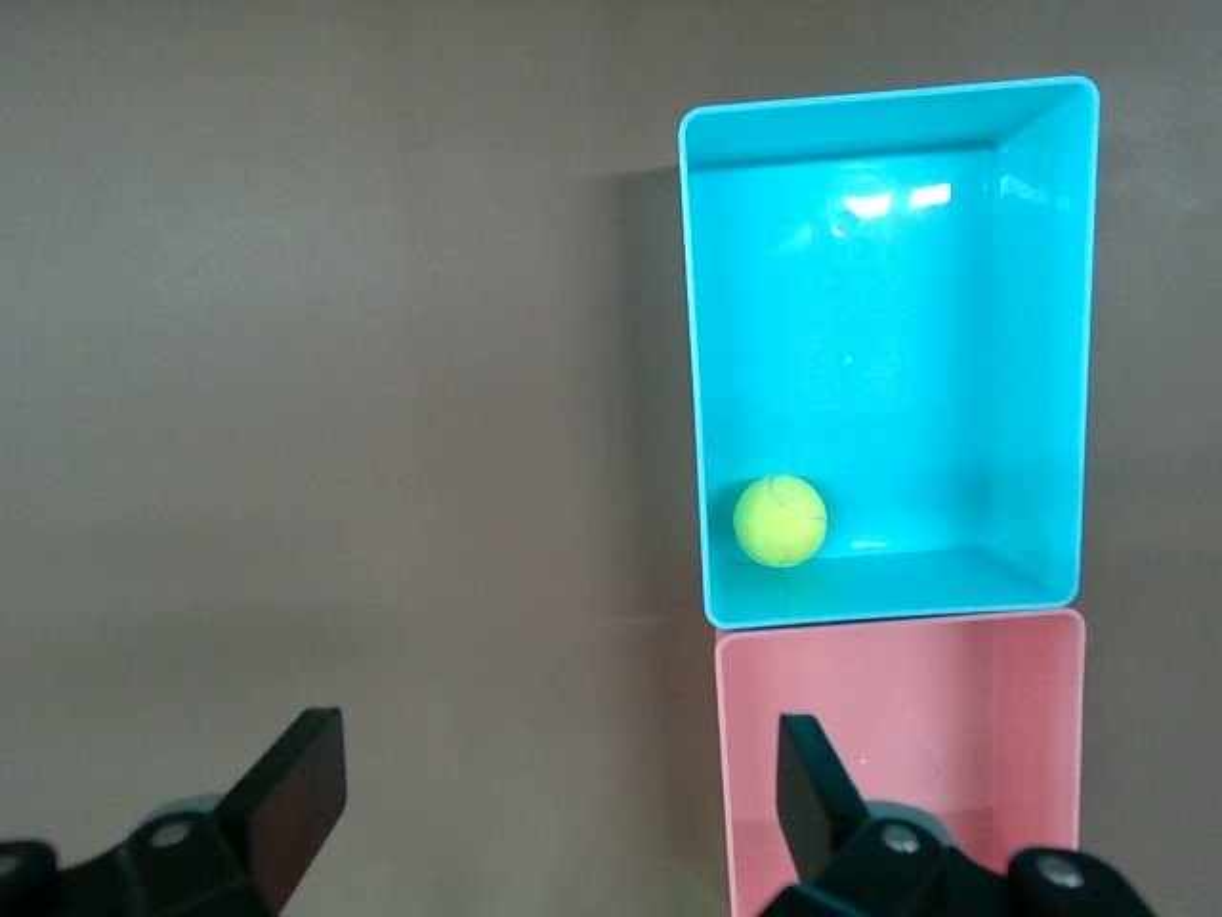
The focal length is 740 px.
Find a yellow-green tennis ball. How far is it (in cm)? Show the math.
Position in the image: (778, 514)
Endpoints: (734, 521), (825, 521)
Size in the image = 825 - 734 = 91 px
Actual size ≈ 6.3 cm
Distance = focal length · actual size / size in the image = 740 · 6.3 / 91 = 51.2 cm
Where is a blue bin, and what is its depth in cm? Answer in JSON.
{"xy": [888, 243], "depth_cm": 53.3}
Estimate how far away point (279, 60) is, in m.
0.52
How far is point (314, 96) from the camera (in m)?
0.52
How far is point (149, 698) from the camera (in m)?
0.61
